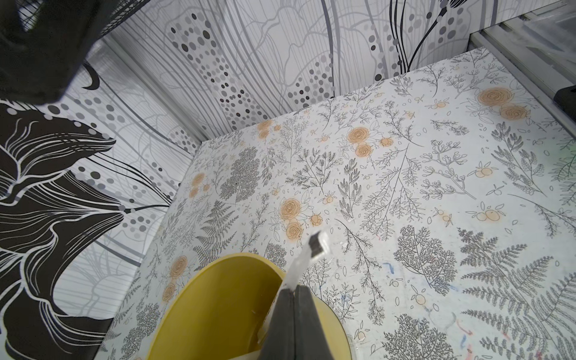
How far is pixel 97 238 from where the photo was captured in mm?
404

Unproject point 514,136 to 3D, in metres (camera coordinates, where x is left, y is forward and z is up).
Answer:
(-0.294, 0.268, 0.055)

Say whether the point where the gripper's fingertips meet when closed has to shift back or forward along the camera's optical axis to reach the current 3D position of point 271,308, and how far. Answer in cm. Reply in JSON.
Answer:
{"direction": "forward", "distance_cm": 4.3}

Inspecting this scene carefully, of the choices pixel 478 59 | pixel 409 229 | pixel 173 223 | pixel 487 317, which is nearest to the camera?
pixel 487 317

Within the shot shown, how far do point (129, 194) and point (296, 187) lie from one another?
0.395 meters

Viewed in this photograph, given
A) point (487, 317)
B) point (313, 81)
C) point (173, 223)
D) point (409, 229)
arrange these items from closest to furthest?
point (487, 317) → point (409, 229) → point (173, 223) → point (313, 81)

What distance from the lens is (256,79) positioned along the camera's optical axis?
522mm

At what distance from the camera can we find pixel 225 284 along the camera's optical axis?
6.47 inches

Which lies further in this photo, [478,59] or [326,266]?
[478,59]

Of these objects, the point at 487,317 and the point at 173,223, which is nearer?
the point at 487,317

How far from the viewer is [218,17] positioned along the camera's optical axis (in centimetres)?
42.9

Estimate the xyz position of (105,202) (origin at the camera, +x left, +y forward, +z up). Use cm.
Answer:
(39.1, 42.6, -4.2)

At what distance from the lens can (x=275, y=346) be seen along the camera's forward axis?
0.061m

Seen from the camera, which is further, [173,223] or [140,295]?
[173,223]

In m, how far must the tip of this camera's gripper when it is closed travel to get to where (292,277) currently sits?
0.007

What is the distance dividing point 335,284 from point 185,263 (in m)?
0.281

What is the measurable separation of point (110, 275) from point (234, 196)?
0.949 ft

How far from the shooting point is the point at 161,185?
53.4 cm

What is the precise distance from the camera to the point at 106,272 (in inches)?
16.03

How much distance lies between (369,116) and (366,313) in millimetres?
317

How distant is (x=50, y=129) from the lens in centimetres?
37.1

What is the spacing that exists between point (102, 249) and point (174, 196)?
0.609 feet

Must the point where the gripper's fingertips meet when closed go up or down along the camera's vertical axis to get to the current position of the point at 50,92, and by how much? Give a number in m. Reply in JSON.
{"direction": "up", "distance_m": 0.074}

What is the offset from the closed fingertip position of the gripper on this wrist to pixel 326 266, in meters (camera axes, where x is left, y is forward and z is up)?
(-0.047, 0.177, -0.057)

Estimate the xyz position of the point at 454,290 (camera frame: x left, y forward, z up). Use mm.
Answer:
(-167, 208, -105)

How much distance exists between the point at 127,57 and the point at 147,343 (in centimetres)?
57.3

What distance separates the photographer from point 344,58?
46.8 centimetres
